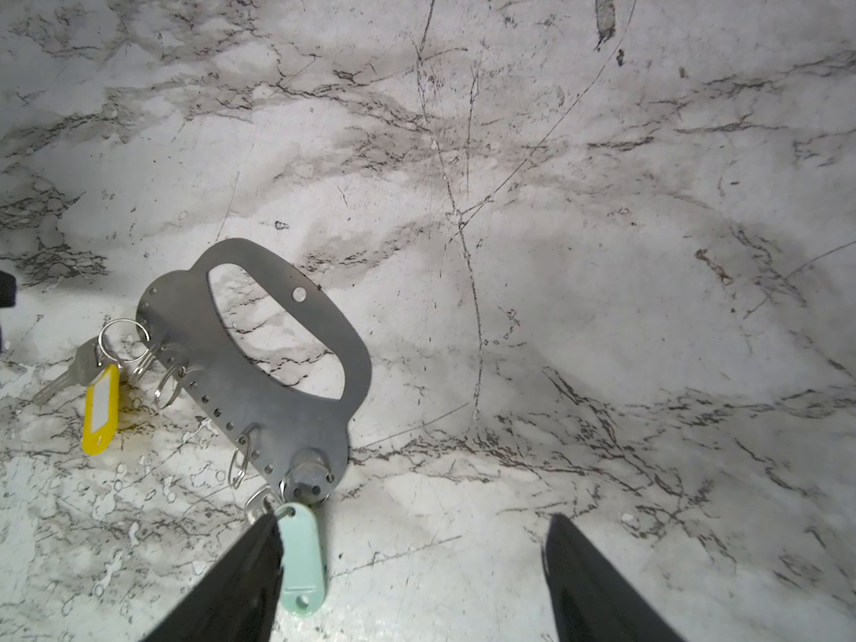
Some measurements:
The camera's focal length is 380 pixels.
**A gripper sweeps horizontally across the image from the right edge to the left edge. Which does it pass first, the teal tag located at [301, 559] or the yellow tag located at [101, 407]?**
the teal tag

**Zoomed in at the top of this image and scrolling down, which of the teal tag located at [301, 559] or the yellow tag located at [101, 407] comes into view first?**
the yellow tag

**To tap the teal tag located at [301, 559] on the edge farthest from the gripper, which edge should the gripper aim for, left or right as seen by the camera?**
left

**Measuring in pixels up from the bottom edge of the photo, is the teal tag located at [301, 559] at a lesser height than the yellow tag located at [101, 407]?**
yes

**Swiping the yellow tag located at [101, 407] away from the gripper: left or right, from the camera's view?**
left

